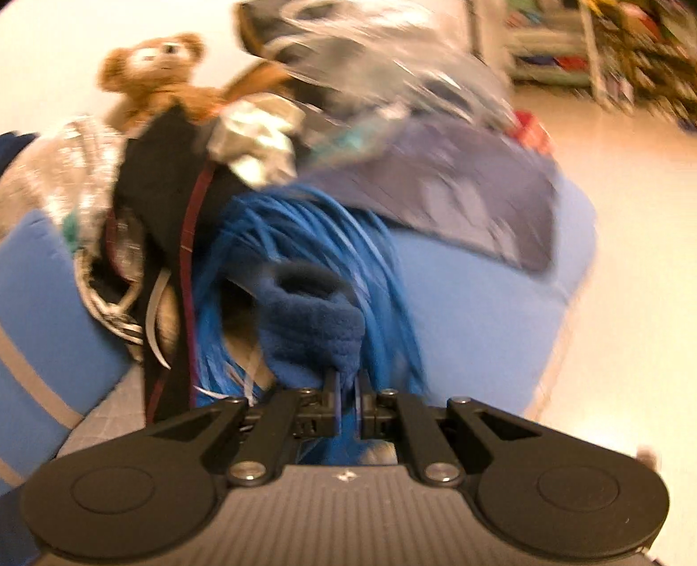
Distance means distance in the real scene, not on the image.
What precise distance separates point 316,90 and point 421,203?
17.11 inches

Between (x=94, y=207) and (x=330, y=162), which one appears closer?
(x=330, y=162)

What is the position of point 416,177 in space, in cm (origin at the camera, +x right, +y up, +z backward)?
(6.4, 10.1, -29.9)

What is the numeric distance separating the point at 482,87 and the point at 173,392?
582mm

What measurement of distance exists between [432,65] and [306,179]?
0.949ft

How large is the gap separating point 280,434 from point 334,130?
19.02 inches

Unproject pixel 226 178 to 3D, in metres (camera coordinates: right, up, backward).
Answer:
(-0.129, 0.112, -0.321)

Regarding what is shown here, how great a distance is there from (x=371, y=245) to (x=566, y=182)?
0.246 meters

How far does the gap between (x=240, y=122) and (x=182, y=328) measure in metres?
0.228

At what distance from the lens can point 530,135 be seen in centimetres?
51.5

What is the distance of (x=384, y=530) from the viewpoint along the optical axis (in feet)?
0.134

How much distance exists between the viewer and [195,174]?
0.347m

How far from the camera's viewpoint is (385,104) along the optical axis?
45.7 centimetres

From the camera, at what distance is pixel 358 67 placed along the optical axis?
455 mm

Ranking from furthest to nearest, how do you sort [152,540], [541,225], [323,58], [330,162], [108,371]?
[323,58]
[108,371]
[330,162]
[541,225]
[152,540]

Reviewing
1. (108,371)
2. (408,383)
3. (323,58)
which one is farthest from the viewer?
(323,58)

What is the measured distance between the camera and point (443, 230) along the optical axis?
263 mm

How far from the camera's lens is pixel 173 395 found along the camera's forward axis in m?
0.302

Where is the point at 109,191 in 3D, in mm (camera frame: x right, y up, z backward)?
(-364, 145, -395)

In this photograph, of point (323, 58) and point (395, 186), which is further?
point (323, 58)

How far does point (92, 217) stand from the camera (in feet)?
1.256

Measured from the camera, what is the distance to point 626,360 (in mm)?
543

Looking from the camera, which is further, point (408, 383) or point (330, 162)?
point (330, 162)
